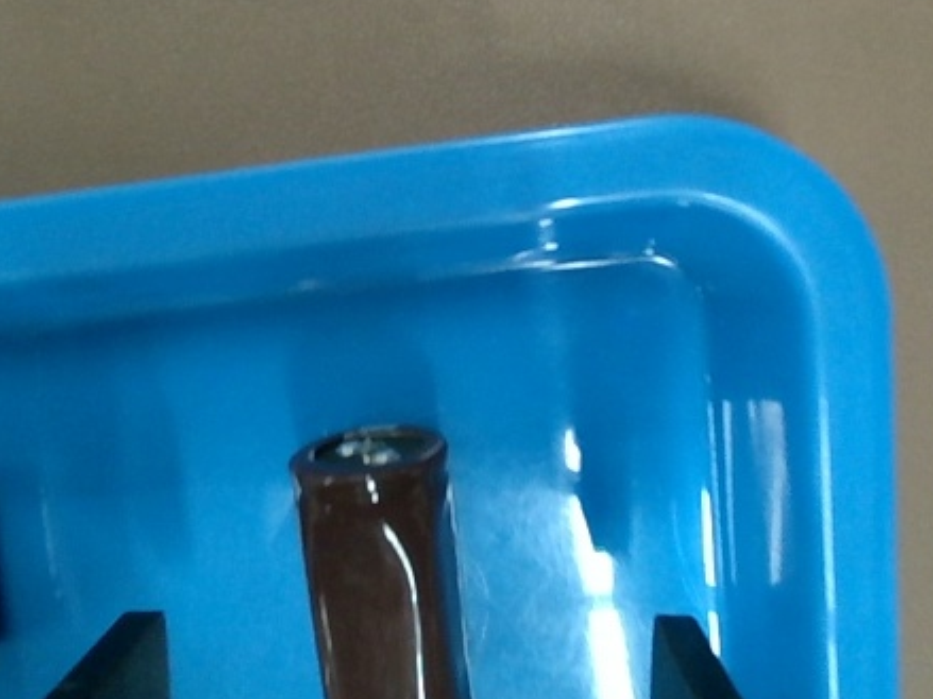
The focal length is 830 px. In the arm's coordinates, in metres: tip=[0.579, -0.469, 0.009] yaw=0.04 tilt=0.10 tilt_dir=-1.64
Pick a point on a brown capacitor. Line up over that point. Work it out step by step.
Brown capacitor: at (385, 600)
Going straight down, the gripper lands at: (409, 660)
Gap right in the image ≈ -0.003 m
Gap up in the image ≈ 0.020 m
Image right, in the arm's axes = (cos(yaw), sin(yaw)) = (cos(0.04), sin(0.04)) = (0.999, 0.040)
Image up, in the arm's axes = (-sin(yaw), cos(yaw)) = (-0.040, 0.999)
Move = gap right × image right + gap up × image up = -0.003 × (0.999, 0.040) + 0.020 × (-0.040, 0.999) = (-0.004, 0.020) m
New position = tip + move = (0.579, -0.469) + (-0.004, 0.020) = (0.575, -0.449) m
Length of the move = √((-0.004)² + 0.020²) = 0.02040 m
Lined up to begin with (within 0.02 m)? 0.02040 ≥ 0.02, so no
